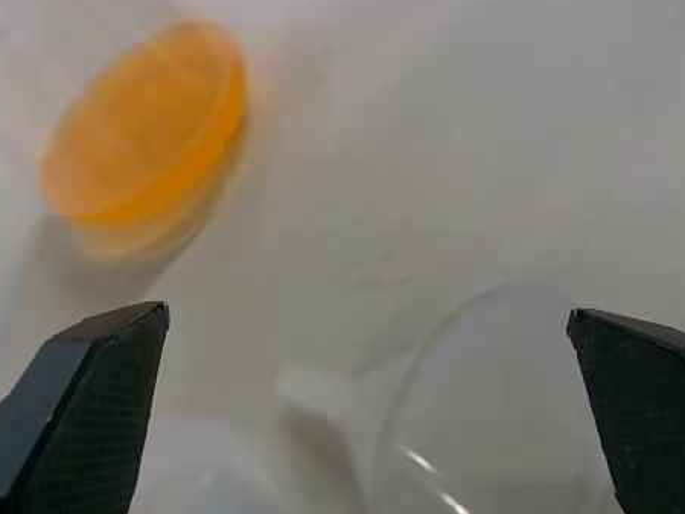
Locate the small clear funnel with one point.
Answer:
[480,491]

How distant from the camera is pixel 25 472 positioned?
0.180 feet

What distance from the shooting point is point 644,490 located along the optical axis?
0.078 meters

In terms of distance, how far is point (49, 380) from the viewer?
0.065 metres

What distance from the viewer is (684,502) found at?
0.229ft

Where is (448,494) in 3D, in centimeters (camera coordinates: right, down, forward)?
(2.4, 5.5, 13.6)

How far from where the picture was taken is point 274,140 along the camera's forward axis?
0.833ft

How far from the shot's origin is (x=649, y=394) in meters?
0.079

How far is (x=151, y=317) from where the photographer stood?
0.093m

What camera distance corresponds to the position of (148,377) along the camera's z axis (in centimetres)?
9.0

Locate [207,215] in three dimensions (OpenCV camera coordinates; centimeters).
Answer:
(-5.6, -1.7, 24.7)
